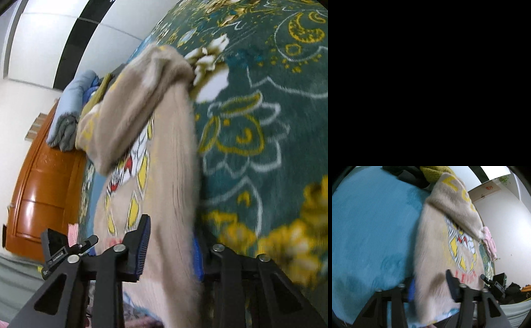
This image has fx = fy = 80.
Tell me how far it is between the beige sweater at x=437, y=255 and the teal blanket at x=369, y=230. Report lengths in inches. Leave out the unit.
=> 5.1
Work out whether the teal blanket at x=369, y=230 or the beige sweater at x=437, y=255 is the more distant one.
=> beige sweater
Which is farther from the spot the photo was taken from, the spot at pixel x=465, y=245 or the spot at pixel x=419, y=307?
=> spot at pixel x=465, y=245
Which of the spot at pixel x=393, y=227 and the spot at pixel x=465, y=262 is the camera farther from?
=> spot at pixel x=465, y=262
